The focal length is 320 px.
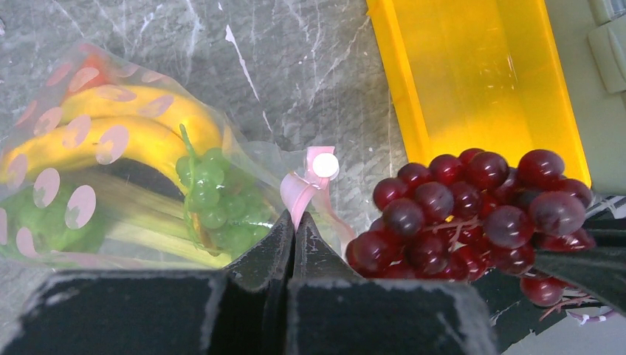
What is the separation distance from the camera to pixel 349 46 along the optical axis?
42.7cm

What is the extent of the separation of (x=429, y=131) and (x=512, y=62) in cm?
18.8

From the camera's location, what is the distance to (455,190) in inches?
6.47

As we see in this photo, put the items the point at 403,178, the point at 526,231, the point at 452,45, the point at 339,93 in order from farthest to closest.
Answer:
the point at 452,45 > the point at 339,93 > the point at 403,178 > the point at 526,231

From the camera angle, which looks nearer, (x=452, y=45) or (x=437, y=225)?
(x=437, y=225)

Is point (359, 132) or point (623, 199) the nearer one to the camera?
point (359, 132)

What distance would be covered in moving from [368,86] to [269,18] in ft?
0.511

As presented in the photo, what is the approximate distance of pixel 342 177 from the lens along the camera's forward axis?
0.413 meters

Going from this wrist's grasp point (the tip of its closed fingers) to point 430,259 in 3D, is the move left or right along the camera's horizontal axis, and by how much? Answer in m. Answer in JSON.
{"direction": "right", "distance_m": 0.061}

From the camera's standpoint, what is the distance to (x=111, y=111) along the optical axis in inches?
9.83

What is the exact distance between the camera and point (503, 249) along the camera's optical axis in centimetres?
15.8

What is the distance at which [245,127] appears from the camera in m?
0.386

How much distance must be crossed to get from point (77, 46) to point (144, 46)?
68mm

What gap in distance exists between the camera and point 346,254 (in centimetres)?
16.0

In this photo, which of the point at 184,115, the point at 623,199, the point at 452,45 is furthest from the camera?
the point at 623,199

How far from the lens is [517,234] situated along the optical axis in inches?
5.76

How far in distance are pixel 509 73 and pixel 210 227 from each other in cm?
50.1

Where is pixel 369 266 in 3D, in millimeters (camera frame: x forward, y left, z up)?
(151, -27, -41)

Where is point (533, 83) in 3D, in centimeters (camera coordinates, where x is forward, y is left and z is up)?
(46.7, -32.8, 14.3)

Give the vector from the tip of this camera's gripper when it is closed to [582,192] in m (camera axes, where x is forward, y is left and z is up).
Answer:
(0.008, -0.141, 0.011)

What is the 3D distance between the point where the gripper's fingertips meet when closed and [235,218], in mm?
101

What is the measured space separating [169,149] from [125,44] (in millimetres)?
202

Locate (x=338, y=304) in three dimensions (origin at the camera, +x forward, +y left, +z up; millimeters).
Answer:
(32, -3, -13)

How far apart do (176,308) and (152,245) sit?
293 millimetres

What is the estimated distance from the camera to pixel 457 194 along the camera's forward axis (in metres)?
0.163

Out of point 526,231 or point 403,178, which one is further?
point 403,178

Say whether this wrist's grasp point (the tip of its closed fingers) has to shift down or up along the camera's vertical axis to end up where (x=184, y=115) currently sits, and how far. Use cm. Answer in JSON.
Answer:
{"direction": "up", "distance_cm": 6.9}
